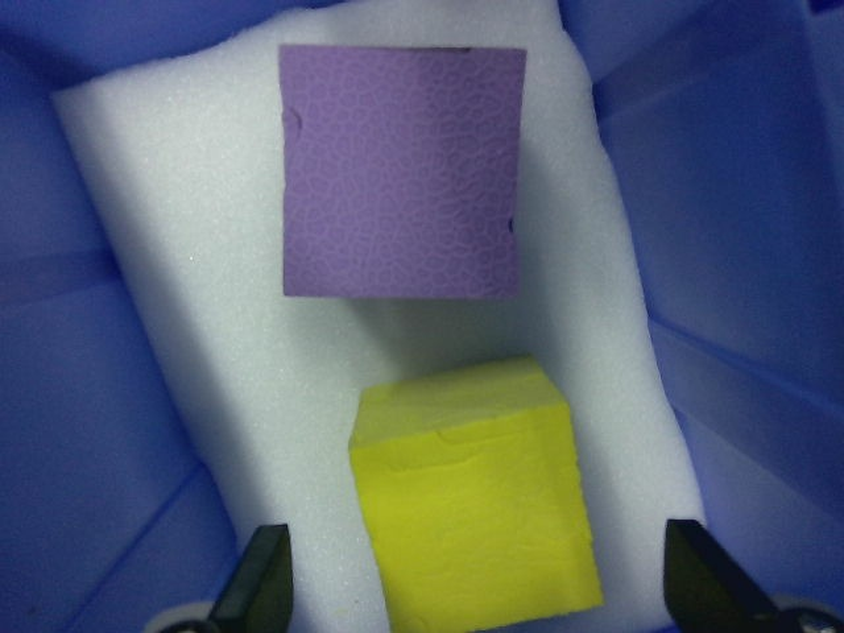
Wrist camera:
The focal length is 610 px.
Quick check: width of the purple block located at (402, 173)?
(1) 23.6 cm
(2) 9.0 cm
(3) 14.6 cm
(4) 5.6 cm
4
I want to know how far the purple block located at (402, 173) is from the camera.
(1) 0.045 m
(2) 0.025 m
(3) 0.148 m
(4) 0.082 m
3
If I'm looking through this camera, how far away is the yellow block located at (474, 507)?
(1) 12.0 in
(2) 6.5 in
2
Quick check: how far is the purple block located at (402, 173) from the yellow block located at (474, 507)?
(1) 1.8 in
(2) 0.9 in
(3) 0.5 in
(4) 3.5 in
4
